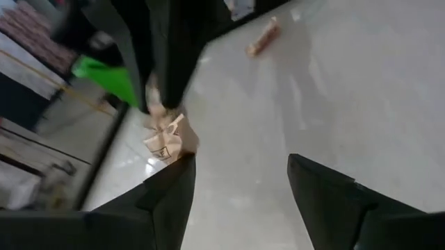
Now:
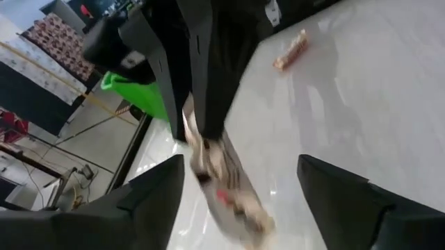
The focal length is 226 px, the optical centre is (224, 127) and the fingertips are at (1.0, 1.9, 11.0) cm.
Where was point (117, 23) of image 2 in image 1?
[82, 4]
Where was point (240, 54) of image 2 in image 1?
[200, 31]
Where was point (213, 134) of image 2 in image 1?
[172, 102]
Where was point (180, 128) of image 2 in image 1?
[144, 101]
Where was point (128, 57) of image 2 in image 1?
[96, 38]
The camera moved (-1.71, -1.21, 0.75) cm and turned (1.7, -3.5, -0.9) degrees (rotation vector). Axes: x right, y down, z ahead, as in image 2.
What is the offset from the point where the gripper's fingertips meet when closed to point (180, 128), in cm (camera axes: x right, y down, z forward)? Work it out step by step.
Same point in image 1: (144, 101)
Lens distortion: small
With the camera's turn undone = (144, 101) rotated by (-1.7, 3.5, 0.9) degrees = (160, 107)
Disparity in y = 107 - 128 = -21 px
Pixels from centre = 107 - 127 = -20 px
Depth = (focal length × move down - pixels from centre × move ahead) / disparity = (226 × (-1.21) - (-20) × 0.75) / (-21) = (-273.46 - (-15)) / (-21) = -258.46 / (-21) = 12.3 cm
Right of the camera = (x - centre x) × depth / focal length = (180 - 224) × 12.3 / 226 = -2.4 cm
Down from the camera = (y - centre y) × depth / focal length = (128 - 127) × 12.3 / 226 = 0.1 cm
Offset = (right, down, depth) - fingertips = (-2.4, 0.1, 12.3) - (1.0, 1.9, 11.0) = (-3.4, -1.8, 1.3) cm
Between the fingers? no
